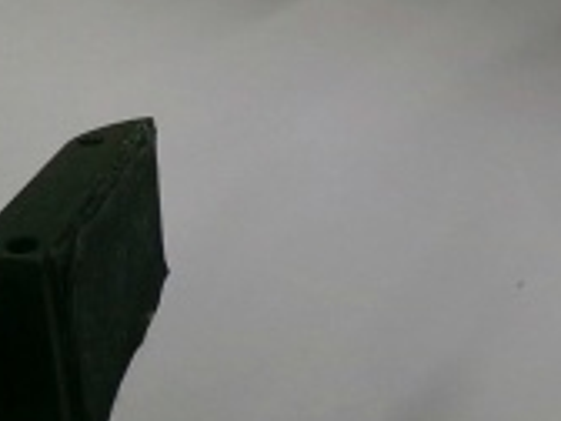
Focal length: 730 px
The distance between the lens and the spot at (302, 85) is 23.3 centimetres.
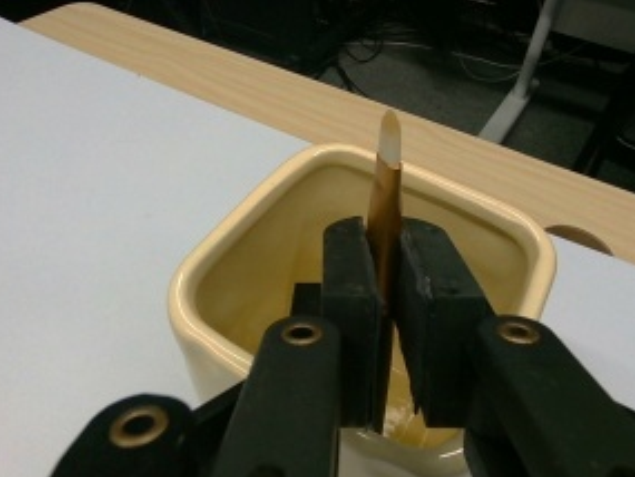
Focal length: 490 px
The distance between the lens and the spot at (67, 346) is 22.8 centimetres.
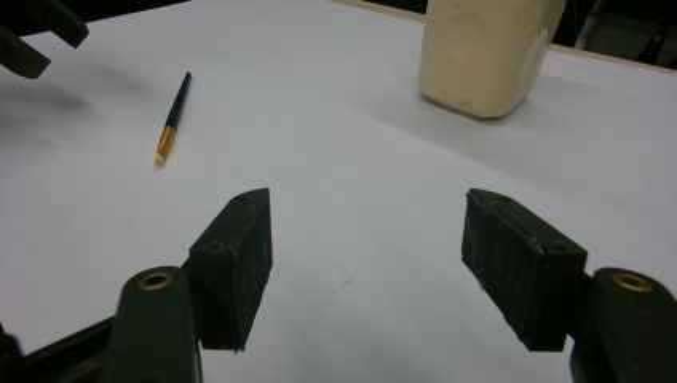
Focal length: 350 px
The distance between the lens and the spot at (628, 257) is 17.8 centimetres.
